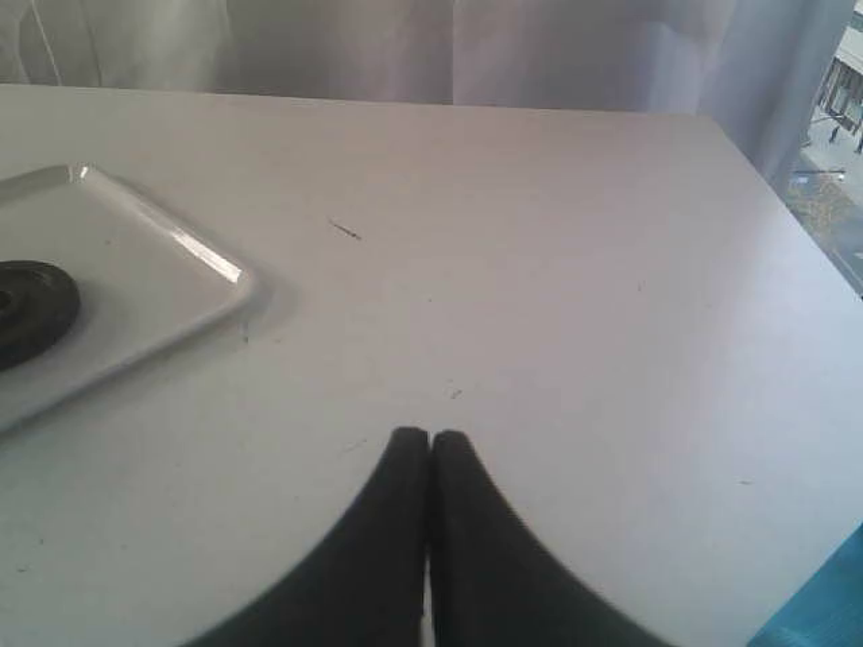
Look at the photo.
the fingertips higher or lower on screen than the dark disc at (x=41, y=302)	Lower.
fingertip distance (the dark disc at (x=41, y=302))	13.0 inches.
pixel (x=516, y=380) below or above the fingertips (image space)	Above.
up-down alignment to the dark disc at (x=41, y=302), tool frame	Down by 2.4 inches.
